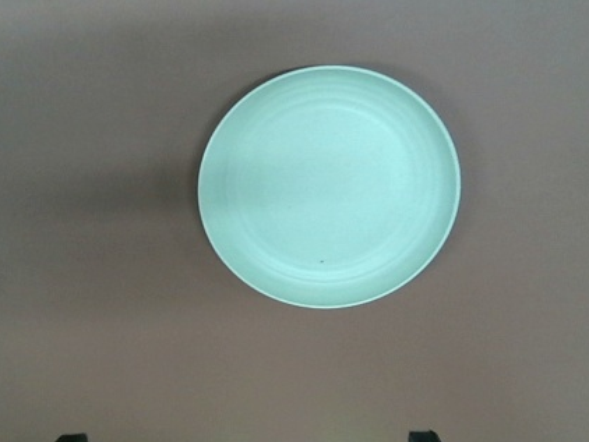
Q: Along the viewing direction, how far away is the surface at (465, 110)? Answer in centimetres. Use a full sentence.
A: The surface at (465, 110) has a depth from the camera of 46.1 centimeters.
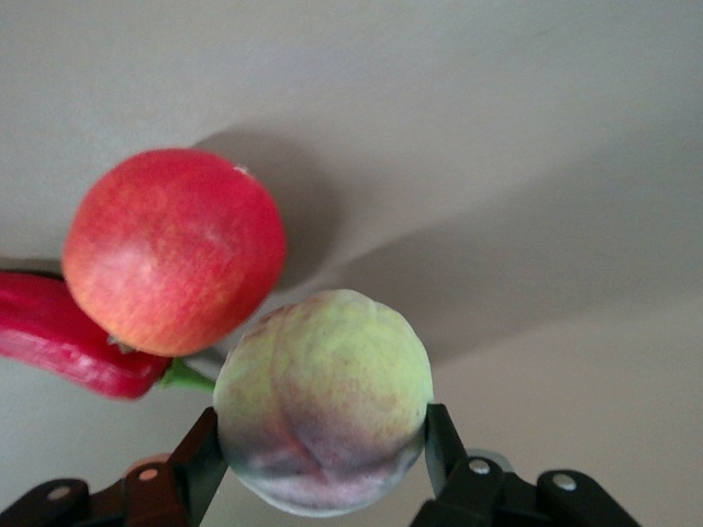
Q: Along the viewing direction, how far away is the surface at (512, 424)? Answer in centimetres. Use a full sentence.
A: The surface at (512, 424) has a depth from the camera of 23.9 centimeters.
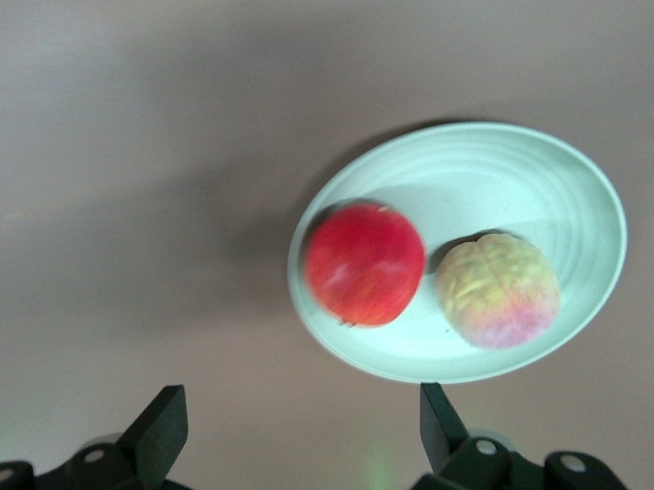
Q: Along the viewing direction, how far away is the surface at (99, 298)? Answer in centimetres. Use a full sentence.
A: The surface at (99, 298) has a depth from the camera of 34.2 centimeters.
